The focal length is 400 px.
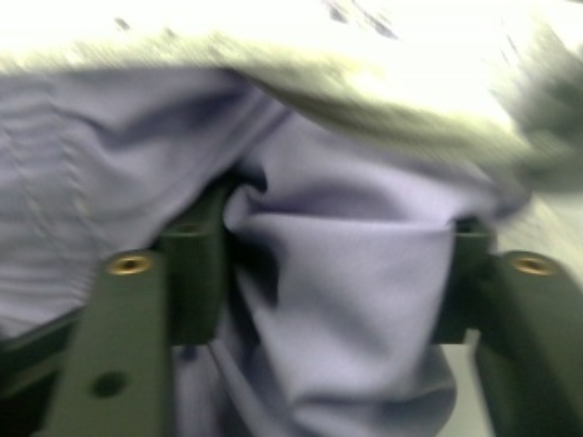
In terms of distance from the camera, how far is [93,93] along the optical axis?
0.083 meters

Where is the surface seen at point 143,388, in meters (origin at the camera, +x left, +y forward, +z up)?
(0.020, 0.052, -0.023)

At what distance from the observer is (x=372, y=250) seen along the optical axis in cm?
7.8

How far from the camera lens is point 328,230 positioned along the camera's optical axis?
0.081 meters

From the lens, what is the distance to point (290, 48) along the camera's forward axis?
2.88 inches

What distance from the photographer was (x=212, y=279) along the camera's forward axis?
0.082 meters

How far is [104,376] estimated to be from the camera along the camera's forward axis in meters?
0.054

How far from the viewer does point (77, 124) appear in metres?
0.084

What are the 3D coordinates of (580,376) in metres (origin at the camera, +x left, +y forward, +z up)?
(-0.037, 0.051, -0.020)

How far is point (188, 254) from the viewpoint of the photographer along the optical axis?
0.082 m

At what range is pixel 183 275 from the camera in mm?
83
